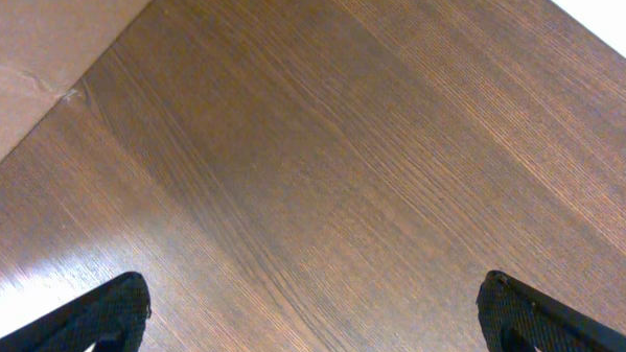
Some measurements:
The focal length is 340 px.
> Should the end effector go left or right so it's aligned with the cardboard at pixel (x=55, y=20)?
Left.
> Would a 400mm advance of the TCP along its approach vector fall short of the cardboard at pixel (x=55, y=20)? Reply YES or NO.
NO.
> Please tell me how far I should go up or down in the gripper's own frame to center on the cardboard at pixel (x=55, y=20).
Up by 57mm.
